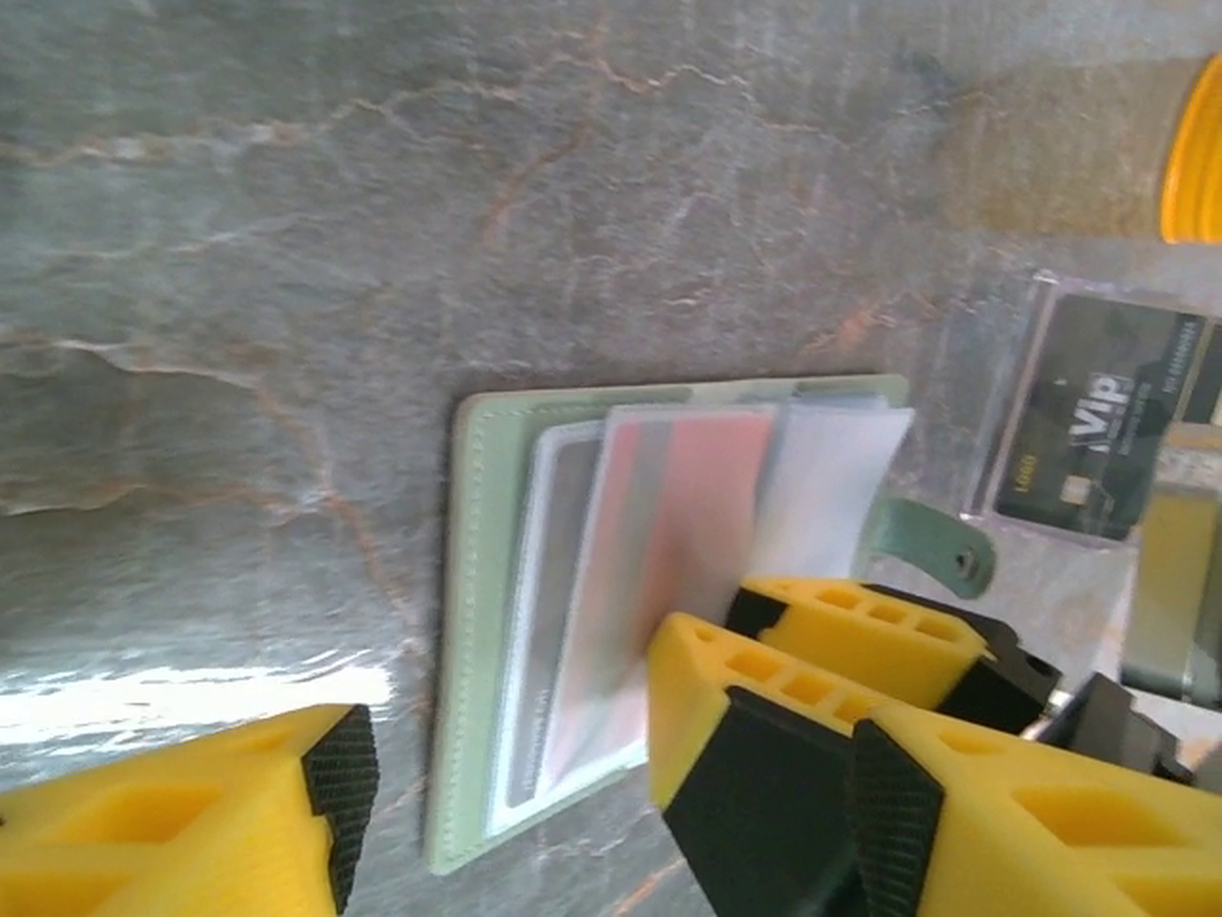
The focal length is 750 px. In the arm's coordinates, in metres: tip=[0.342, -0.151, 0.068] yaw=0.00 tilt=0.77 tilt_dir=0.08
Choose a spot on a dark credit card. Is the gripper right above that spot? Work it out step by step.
Dark credit card: pixel (1114, 363)
Where the gripper would land: (388, 569)
Gap right in the picture ≈ 0.289 m
Gap up in the picture ≈ -0.014 m (measured parallel to the ground, though from here the point appears above the landing spot)
Picture right, in the arm's axes = (cos(yaw), sin(yaw)) = (cos(0.00), sin(0.00)) = (1.000, 0.000)
Picture up, in the arm's axes = (-sin(yaw), cos(yaw)) = (0.000, 1.000)
Move = gap right * picture right + gap up * picture up = 0.289 * (1.000, 0.000) + (-0.014) * (0.000, 1.000) = (0.289, -0.014) m
New position = tip + move = (0.342, -0.151) + (0.289, -0.014) = (0.631, -0.165) m
Distance to move = sqrt(0.289^2 + (-0.014)^2) = 0.289 m
Lined up (within 0.02 m)? 0.289 >= 0.02, so no
